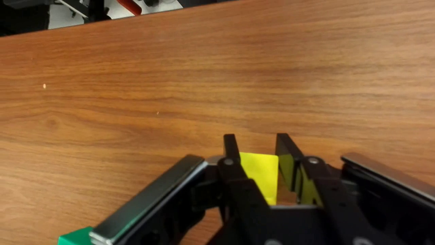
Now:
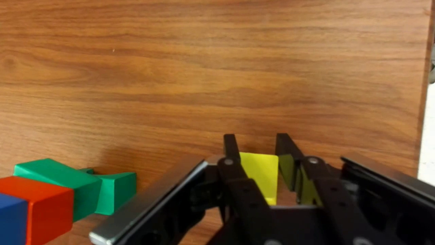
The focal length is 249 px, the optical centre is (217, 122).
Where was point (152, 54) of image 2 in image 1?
[197, 117]
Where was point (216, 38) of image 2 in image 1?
[264, 103]
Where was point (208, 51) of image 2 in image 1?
[256, 115]
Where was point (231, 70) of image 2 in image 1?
hidden
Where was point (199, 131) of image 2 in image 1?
hidden
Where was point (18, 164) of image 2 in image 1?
[62, 237]
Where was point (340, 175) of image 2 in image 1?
on the gripper
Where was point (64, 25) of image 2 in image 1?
[109, 89]
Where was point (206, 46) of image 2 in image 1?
[254, 111]
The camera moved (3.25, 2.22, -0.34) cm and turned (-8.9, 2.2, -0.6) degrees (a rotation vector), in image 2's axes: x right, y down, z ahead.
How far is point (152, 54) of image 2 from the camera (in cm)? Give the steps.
In image 1: (197, 117)
Lens distortion: small
Corrected for the turn = (197, 117) rotated by (8.9, -2.2, 0.6) degrees = (187, 78)
Disparity in x = 187 - 152 = 35 px
Pixels from centre = 187 - 217 = -30 px
Depth = (focal length · move right - pixels from centre · move ahead) / disparity = (249 · 3.25 - (-30) · (-0.34)) / 35 = (809.25 - 10.2) / 35 = 799.05 / 35 = 22.8 cm
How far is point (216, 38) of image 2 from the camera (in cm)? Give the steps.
In image 1: (264, 103)
Lens distortion: small
Corrected for the turn = (264, 103) rotated by (8.9, -2.2, 0.6) degrees = (256, 64)
Disparity in x = 256 - 216 = 40 px
Pixels from centre = 256 - 217 = 39 px
Depth = (focal length · move right - pixels from centre · move ahead) / disparity = (249 · 3.25 - 39 · (-0.34)) / 40 = (809.25 - (-13.26)) / 40 = 822.51 / 40 = 20.6 cm
